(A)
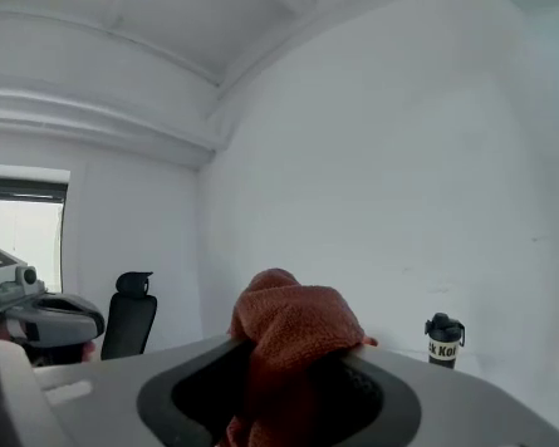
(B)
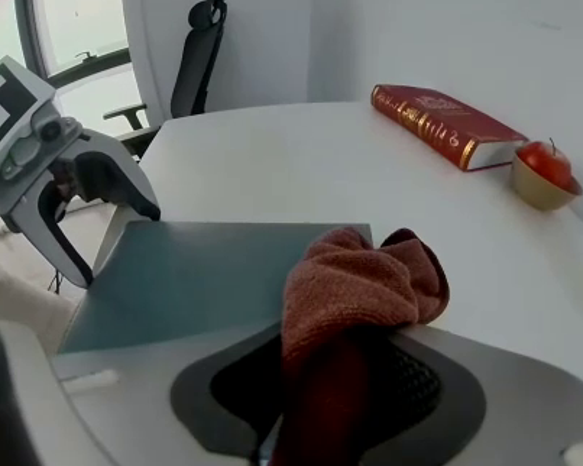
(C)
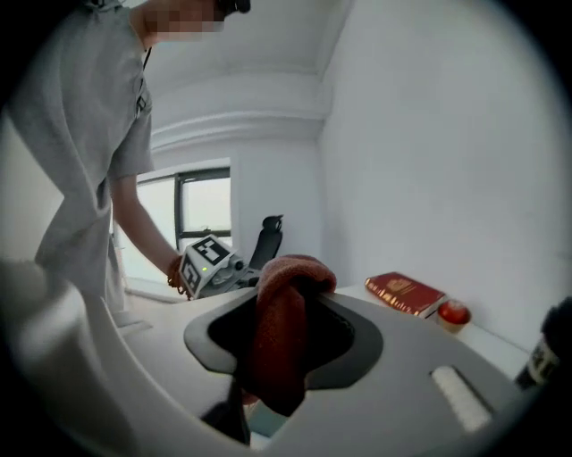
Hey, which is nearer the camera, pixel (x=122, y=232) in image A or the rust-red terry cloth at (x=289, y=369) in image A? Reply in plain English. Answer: From the camera's viewpoint, the closer of pixel (x=122, y=232) in image A and the rust-red terry cloth at (x=289, y=369) in image A is the rust-red terry cloth at (x=289, y=369) in image A.
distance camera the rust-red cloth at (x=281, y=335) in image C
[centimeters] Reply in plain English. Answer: The z-distance from the camera to the rust-red cloth at (x=281, y=335) in image C is 7.5cm.
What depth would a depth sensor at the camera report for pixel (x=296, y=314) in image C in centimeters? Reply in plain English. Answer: The distance between the camera and pixel (x=296, y=314) in image C comes out to 8.1cm.
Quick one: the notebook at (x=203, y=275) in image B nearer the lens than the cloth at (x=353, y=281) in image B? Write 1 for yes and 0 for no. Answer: 0
